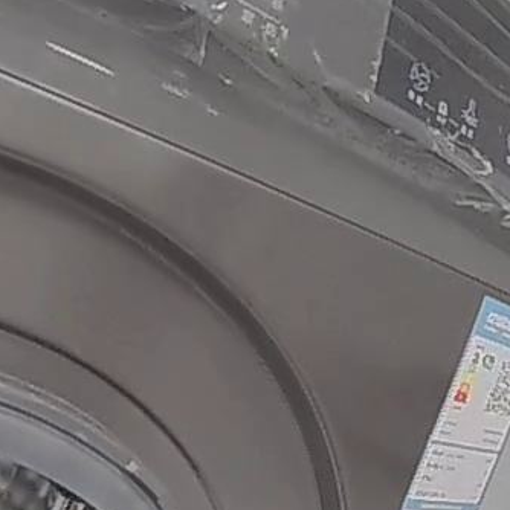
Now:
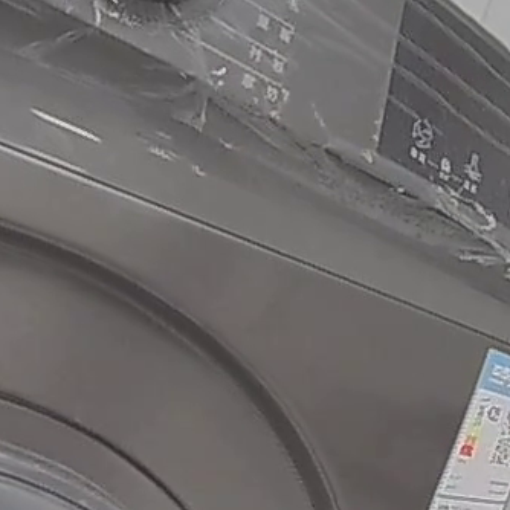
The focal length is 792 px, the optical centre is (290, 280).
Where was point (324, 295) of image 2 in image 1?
[321, 234]
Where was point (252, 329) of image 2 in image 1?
[250, 265]
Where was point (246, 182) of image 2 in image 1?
[245, 118]
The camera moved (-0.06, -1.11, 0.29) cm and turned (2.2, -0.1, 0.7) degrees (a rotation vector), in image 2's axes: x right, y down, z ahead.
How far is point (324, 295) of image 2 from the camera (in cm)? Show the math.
Same point in image 1: (321, 234)
Lens distortion: small
Without the rotation = (321, 234) rotated by (-2.2, 0.1, -0.7) degrees = (322, 264)
Parallax in y = 264 - 295 = -31 px
Pixels from centre = 264 - 280 = -16 px
Depth = (focal length * move down - pixels from centre * move ahead) / parallax = (792 * (-1.11) - (-16) * 0.29) / (-31) = (-879.12 - (-4.64)) / (-31) = -874.48 / (-31) = 28.2 cm
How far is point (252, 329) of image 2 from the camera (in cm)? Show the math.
Same point in image 1: (250, 265)
Lens distortion: small
Without the rotation = (250, 265) rotated by (-2.2, 0.1, -0.7) degrees = (251, 296)
Parallax in y = 296 - 329 = -33 px
Pixels from centre = 296 - 280 = 16 px
Depth = (focal length * move down - pixels from centre * move ahead) / parallax = (792 * (-1.11) - 16 * 0.29) / (-33) = (-879.12 - 4.64) / (-33) = -883.76 / (-33) = 26.8 cm
